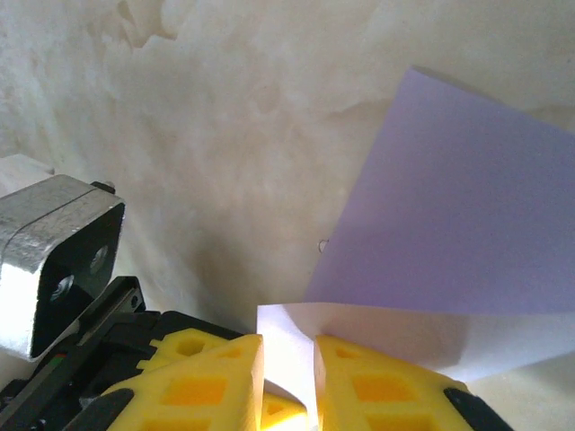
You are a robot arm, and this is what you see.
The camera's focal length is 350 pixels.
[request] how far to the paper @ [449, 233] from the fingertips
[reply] 0.052 m.
